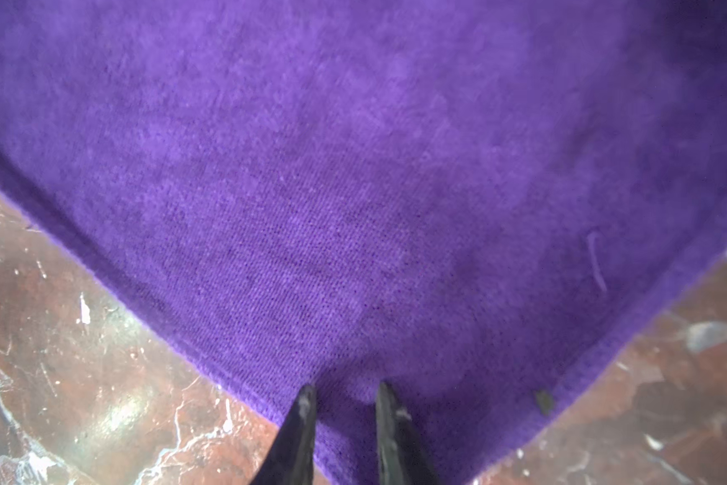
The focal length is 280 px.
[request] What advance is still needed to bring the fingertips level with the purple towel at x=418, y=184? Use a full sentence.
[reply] Along the gripper's pointing direction, the purple towel at x=418, y=184 lies ahead of the fingertips by 1.6 cm.
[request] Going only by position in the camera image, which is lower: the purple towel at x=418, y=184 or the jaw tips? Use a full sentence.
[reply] The jaw tips are lower in the camera image.
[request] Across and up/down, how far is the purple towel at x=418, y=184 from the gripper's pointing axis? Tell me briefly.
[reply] Go 2.3 cm right and 6.4 cm up.
